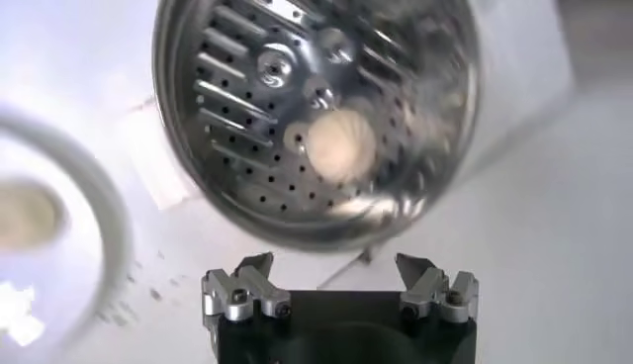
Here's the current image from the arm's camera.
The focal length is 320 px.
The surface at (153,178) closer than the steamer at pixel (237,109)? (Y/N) N
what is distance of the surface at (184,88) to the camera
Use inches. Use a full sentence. The distance between the lens and the surface at (184,88) is 12.1 in.
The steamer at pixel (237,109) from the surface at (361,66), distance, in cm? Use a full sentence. The 3D distance between the steamer at pixel (237,109) and the surface at (361,66) comes to 14.5 cm.
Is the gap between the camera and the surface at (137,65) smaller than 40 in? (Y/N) Y
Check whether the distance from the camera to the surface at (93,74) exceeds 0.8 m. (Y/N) N
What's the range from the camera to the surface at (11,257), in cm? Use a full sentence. The depth of the surface at (11,257) is 39.0 cm.
